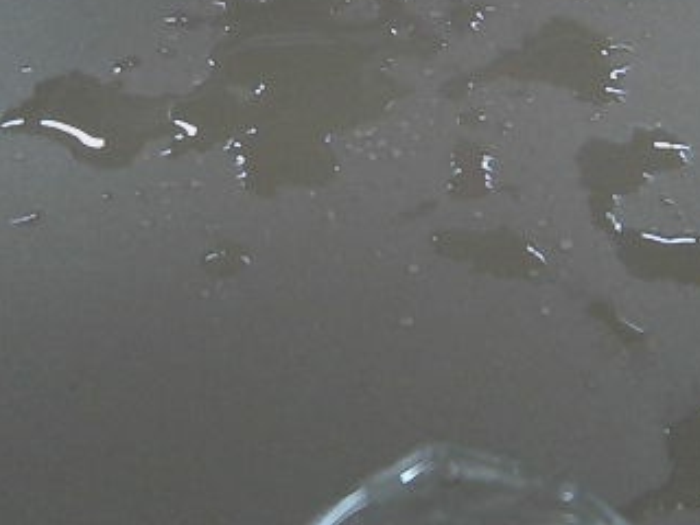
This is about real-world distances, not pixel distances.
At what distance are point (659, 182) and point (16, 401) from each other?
160 millimetres

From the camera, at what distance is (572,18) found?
30.4 cm

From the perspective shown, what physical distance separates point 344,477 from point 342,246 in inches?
2.48

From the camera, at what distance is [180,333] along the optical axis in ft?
0.762

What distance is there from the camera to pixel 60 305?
0.241 meters

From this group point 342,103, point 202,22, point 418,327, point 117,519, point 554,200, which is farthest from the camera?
point 202,22

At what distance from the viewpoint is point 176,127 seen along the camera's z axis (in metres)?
0.283

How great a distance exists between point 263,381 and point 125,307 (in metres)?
0.040

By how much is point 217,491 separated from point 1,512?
42 millimetres

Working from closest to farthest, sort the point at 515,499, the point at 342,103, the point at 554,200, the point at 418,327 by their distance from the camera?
the point at 515,499
the point at 418,327
the point at 554,200
the point at 342,103

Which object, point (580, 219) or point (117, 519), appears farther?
point (580, 219)

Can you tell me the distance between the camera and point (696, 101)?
272mm

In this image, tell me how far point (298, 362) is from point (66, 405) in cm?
4.9

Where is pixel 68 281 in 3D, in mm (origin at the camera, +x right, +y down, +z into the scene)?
(-66, 4, 246)

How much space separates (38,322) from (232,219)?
5.1cm

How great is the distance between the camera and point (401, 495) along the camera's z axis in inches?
6.71

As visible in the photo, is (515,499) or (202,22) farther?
(202,22)

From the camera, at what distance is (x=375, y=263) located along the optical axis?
24.2cm

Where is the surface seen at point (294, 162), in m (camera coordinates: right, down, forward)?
(-0.015, -0.026, 0.269)

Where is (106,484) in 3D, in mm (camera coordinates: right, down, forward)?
(-48, 43, 208)

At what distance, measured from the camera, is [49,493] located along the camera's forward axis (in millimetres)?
208

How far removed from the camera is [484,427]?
0.685 ft

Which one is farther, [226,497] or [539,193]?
[539,193]
